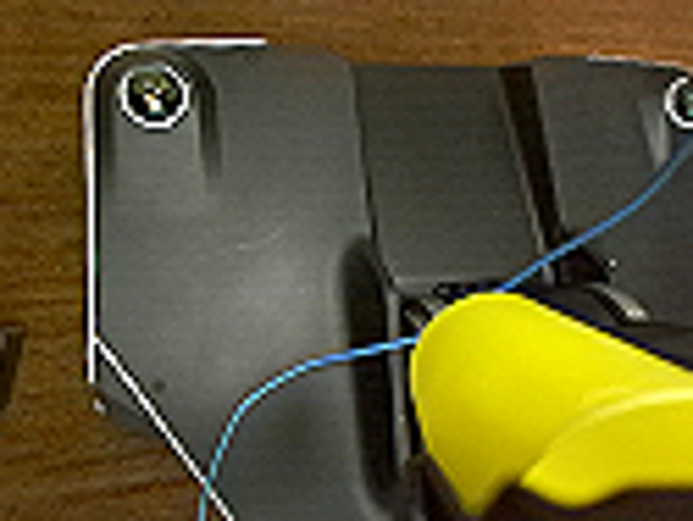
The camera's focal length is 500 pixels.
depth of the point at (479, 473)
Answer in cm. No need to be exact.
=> 13
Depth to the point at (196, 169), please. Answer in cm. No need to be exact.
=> 42
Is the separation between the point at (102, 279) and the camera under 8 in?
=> no
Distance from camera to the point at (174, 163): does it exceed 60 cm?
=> no
